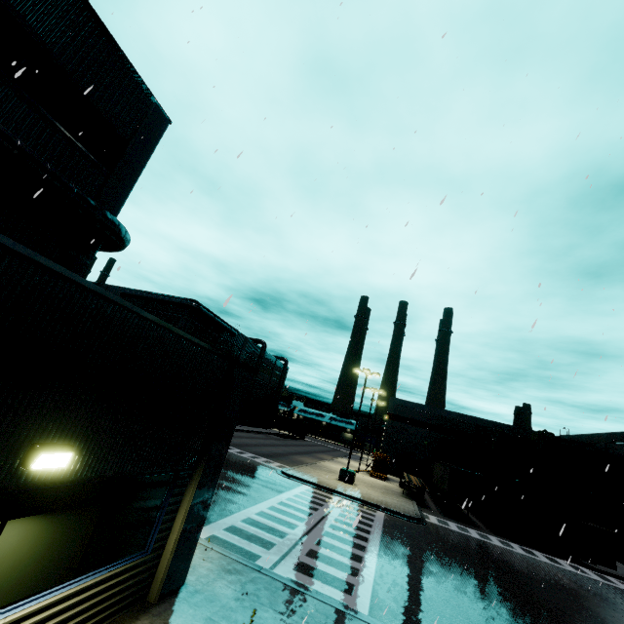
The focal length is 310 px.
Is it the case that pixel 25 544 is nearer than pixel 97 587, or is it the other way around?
pixel 25 544

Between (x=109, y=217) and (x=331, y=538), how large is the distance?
15.6m

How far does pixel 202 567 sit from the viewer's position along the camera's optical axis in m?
7.88

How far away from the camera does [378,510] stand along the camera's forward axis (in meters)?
21.2

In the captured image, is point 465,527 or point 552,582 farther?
point 465,527

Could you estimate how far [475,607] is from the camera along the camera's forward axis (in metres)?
10.7

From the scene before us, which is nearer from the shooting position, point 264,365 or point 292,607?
point 292,607

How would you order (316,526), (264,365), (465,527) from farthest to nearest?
1. (264,365)
2. (465,527)
3. (316,526)

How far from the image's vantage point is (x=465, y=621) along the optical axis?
31.3 ft

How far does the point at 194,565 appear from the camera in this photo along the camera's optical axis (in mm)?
7867

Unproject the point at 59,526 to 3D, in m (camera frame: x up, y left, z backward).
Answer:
(-3.05, 3.59, -4.44)

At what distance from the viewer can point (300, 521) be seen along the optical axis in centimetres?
1453

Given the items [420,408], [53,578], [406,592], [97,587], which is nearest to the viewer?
[53,578]

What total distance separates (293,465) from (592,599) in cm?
2174

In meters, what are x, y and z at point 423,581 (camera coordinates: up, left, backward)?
(-10.05, -4.16, -11.63)

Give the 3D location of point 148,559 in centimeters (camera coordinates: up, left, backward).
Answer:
(-482, 319, -609)

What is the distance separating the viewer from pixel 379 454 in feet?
128

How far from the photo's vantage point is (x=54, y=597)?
439 cm

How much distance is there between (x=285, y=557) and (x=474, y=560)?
469 inches

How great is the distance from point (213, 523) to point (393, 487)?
90.3 feet

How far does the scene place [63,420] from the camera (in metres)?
4.14

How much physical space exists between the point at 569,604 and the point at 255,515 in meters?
14.2

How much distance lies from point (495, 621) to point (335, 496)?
12848mm
